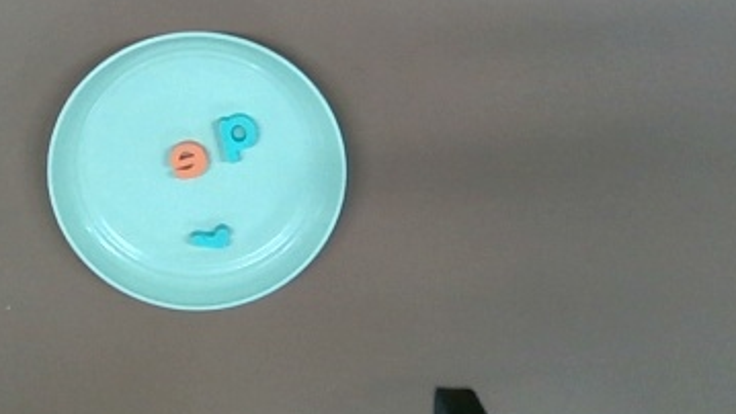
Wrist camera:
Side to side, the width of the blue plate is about 8 in.
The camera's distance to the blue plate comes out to 21 in.
